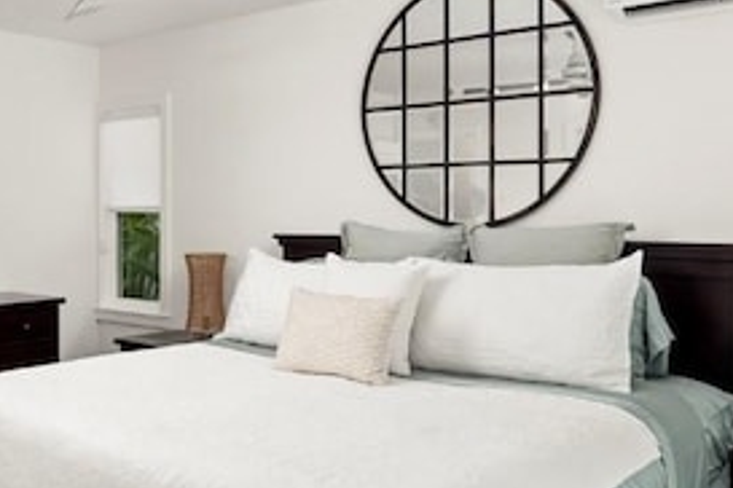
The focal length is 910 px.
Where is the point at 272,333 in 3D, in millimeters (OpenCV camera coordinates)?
(-386, 366, 3636)

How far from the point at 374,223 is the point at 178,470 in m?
2.49

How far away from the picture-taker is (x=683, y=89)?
3.66 m

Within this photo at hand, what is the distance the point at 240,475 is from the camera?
200cm

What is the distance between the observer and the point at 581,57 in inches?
152

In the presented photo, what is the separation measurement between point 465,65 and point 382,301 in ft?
4.71

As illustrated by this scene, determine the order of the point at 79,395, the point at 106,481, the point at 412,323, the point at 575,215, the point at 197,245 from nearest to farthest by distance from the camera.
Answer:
the point at 106,481 < the point at 79,395 < the point at 412,323 < the point at 575,215 < the point at 197,245

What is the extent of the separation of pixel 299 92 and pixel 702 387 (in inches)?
95.9

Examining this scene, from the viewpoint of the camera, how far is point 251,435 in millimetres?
2276

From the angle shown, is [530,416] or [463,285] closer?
[530,416]

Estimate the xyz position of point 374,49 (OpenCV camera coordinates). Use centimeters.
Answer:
(2, -90, 443)

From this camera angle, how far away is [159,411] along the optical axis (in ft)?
8.22

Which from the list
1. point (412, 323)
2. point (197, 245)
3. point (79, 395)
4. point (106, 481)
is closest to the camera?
point (106, 481)

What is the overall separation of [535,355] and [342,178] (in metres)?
1.79

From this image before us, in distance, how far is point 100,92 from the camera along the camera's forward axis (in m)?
5.71

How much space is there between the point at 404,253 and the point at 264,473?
6.64 ft

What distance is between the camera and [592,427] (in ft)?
8.06

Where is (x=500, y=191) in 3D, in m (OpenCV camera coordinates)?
(0.56, -0.21, 4.05)

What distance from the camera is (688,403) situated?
3.01 meters

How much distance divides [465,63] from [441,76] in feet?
0.42

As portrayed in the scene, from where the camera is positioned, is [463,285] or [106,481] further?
[463,285]

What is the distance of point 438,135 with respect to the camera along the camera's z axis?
4.22 metres

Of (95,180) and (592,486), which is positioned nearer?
(592,486)
